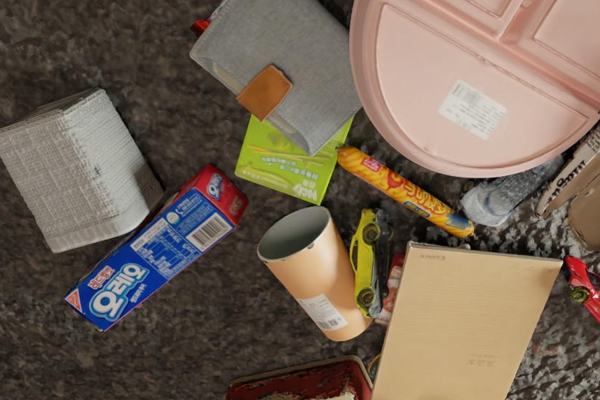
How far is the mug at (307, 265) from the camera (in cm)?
65.0
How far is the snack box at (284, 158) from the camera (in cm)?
58.1
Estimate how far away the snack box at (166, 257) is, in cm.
65.6
